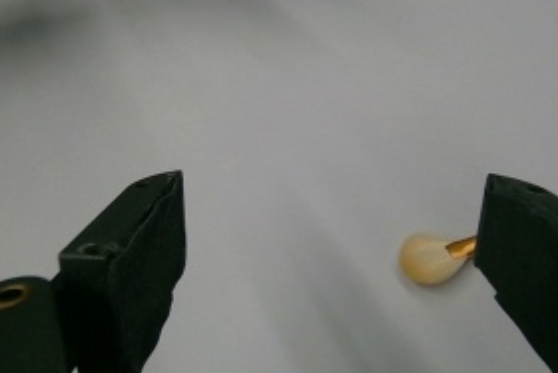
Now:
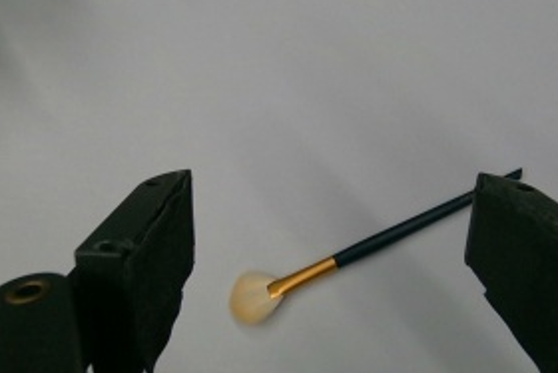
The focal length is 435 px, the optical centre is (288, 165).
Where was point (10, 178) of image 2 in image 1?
[150, 138]
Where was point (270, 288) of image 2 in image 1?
[449, 248]
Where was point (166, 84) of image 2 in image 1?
[313, 64]
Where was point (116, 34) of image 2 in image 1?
[261, 26]
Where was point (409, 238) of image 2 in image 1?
out of view
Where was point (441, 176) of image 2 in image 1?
out of view
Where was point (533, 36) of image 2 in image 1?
out of view
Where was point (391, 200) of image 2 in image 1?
out of view
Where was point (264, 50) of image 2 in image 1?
[415, 37]
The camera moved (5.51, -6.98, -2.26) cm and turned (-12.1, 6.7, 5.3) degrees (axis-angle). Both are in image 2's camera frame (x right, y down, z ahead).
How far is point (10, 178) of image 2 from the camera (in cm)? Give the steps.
In image 1: (150, 138)
Lens distortion: small
Without the rotation = (150, 138) rotated by (12.1, -6.7, -5.3) degrees = (79, 56)
Disparity in y = 56 - 178 = -122 px
Pixels from centre = 56 - 165 = -109 px
Depth = (focal length * move down - pixels from centre * move ahead) / disparity = (435 * (-6.98) - (-109) * (-2.26)) / (-122) = (-3036.3 - 246.34) / (-122) = -3282.64 / (-122) = 26.9 cm
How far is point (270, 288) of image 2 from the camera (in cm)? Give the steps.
In image 1: (449, 248)
Lens distortion: small
Without the rotation = (449, 248) rotated by (12.1, -6.7, -5.3) degrees = (394, 142)
Disparity in y = 142 - 288 = -146 px
Pixels from centre = 142 - 165 = -23 px
Depth = (focal length * move down - pixels from centre * move ahead) / disparity = (435 * (-6.98) - (-23) * (-2.26)) / (-146) = (-3036.3 - 51.98) / (-146) = -3088.28 / (-146) = 21.2 cm
